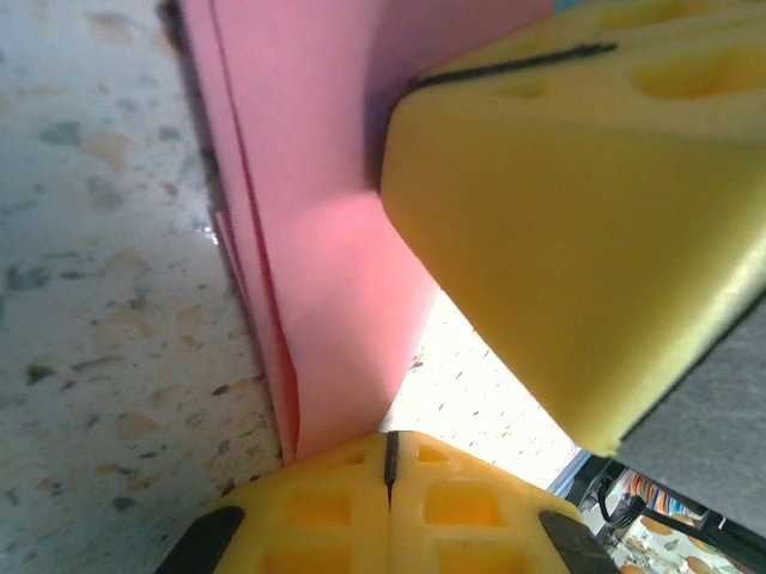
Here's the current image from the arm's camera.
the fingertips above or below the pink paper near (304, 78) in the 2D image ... below
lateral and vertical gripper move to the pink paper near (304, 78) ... 0.3 inches to the left, 2.8 inches up
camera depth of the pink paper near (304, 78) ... 1.8 inches
